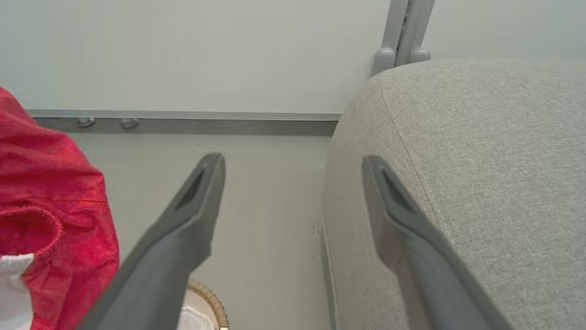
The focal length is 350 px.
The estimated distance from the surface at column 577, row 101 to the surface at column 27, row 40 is 31.4 in.
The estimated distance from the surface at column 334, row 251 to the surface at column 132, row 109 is 20.8 in.
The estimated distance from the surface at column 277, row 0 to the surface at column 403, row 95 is 13.4 in.
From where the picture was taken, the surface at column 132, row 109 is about 27.5 in away.
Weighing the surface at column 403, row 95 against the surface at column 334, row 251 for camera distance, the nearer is the surface at column 403, row 95.
